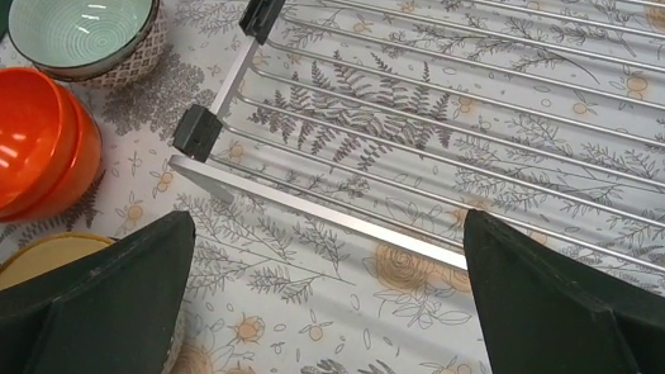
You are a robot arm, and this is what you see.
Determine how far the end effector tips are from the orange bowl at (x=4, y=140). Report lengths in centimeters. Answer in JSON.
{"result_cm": 33.8}
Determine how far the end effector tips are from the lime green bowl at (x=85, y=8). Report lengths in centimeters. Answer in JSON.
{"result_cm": 34.9}
